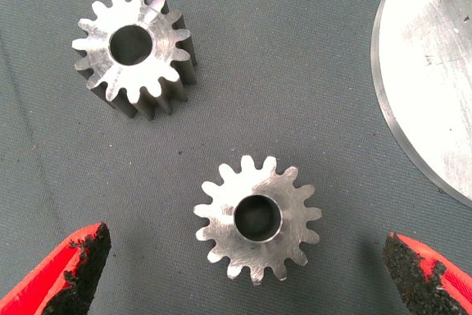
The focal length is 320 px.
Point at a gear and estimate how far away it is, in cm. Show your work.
Pixel: (247, 250)
Edges: (255, 285), (259, 169)
Span in the image = sqrt((259 - 255)^2 + (285 - 169)^2) = 116 px
Physical span: about 3.6 cm
Distance = focal length * physical span / span in the image = 320 * 3.6 / 116 = 9.9 cm
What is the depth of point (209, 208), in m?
0.101
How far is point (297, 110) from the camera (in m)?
0.128
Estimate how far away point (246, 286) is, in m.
0.120
